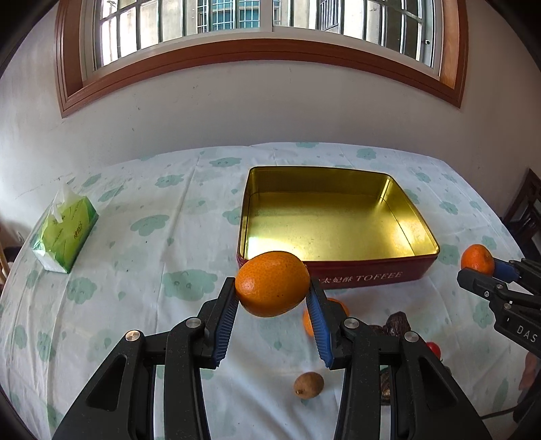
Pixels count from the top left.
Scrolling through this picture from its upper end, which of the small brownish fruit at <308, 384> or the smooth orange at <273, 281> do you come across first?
the smooth orange

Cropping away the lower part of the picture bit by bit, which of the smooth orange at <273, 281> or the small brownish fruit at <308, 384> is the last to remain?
the smooth orange

